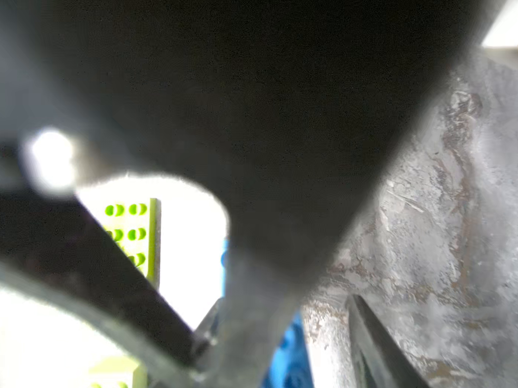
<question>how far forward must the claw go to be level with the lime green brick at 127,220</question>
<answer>3 inches</answer>
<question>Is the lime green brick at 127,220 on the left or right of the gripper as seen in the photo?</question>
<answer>left</answer>
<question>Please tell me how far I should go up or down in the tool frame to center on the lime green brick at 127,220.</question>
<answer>down: 1 inch</answer>
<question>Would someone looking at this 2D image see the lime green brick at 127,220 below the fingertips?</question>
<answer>no</answer>
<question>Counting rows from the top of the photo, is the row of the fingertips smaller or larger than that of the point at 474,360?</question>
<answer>smaller</answer>
